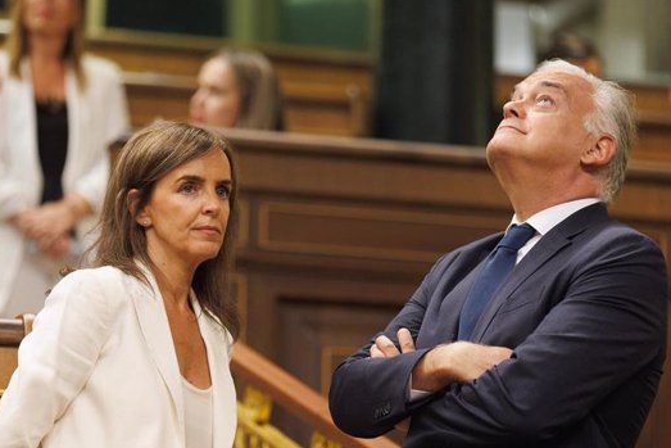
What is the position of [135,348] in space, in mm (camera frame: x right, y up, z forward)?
(-366, -227, 6149)

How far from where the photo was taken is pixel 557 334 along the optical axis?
6035mm

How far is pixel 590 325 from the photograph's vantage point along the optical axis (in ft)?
19.9

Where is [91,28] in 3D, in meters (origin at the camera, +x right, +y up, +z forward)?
(-1.58, 1.26, 21.80)

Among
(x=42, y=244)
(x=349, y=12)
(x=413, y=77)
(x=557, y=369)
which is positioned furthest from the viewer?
(x=349, y=12)

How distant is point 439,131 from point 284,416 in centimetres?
254

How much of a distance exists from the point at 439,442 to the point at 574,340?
32 centimetres

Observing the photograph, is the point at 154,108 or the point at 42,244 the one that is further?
the point at 154,108

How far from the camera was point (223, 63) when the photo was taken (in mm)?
12128

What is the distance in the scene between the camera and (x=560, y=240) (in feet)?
21.3

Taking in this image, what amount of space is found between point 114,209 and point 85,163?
5166 mm

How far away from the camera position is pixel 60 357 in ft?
19.7

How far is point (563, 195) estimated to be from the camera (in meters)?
6.78

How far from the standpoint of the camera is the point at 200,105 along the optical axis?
489 inches

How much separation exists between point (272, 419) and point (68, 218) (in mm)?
972

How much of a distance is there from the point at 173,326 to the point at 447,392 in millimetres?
585

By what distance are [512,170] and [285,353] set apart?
17.2 ft

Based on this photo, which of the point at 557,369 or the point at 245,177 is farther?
the point at 245,177

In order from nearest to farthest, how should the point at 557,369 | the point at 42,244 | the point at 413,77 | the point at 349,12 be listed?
the point at 557,369 < the point at 42,244 < the point at 413,77 < the point at 349,12

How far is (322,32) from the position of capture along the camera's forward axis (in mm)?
23792

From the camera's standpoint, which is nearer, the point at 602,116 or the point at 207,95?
the point at 602,116

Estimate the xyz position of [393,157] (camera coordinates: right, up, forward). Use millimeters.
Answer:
(213, 247, 12448)

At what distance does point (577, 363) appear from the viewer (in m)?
6.00
